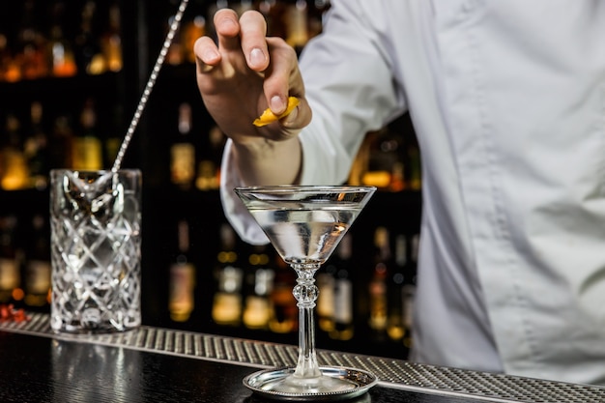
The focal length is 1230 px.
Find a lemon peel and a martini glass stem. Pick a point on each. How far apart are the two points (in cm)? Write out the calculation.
Lemon peel: at (274, 117), depth ≈ 109.1 cm
Martini glass stem: at (306, 320), depth ≈ 99.9 cm
Gap in the image plane ≈ 17.3 cm
Depth gap = 109.1 − 99.9 = 9.2 cm
Straight-line distance = √(gap in the image plane² + depth gap²) = √(17.3² + 9.2²) = 19.6 cm
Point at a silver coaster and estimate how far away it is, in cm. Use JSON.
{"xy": [312, 388], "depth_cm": 98.4}
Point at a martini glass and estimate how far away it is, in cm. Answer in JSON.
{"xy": [306, 253], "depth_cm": 99.8}
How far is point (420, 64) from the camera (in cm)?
158.7
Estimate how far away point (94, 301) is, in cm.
126.4
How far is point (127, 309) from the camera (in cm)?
128.2
